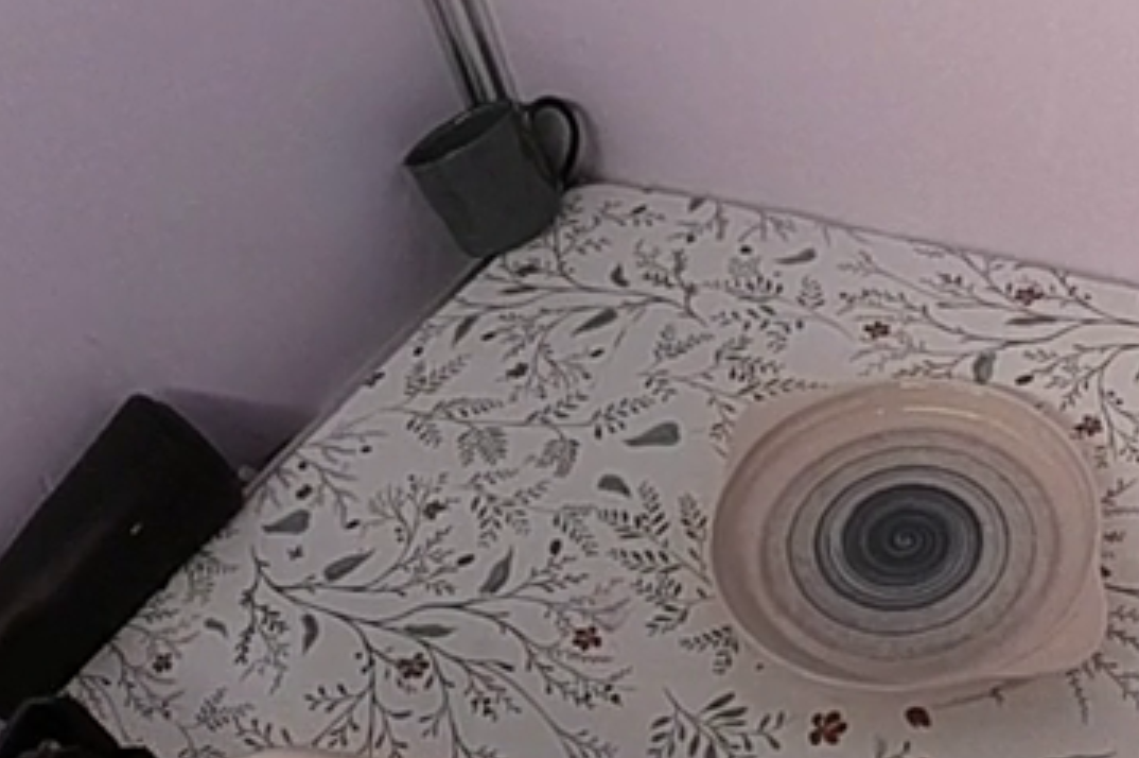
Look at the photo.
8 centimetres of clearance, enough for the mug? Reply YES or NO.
NO
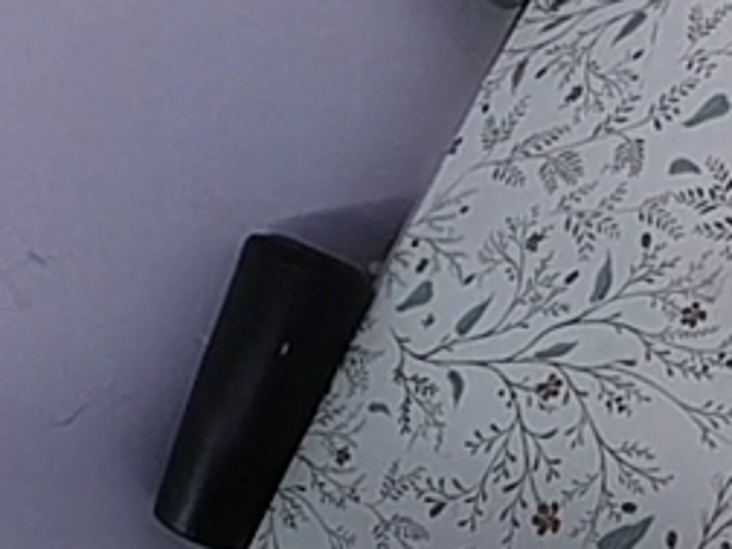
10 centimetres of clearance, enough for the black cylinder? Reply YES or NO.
YES
